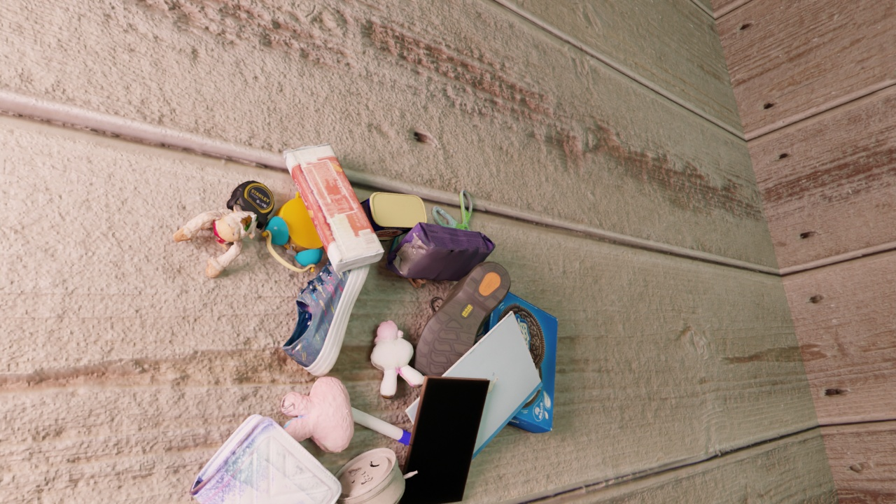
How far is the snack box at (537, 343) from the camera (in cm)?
123.0
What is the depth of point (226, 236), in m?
0.82
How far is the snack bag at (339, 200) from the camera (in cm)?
97.3
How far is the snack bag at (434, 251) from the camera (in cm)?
111.4
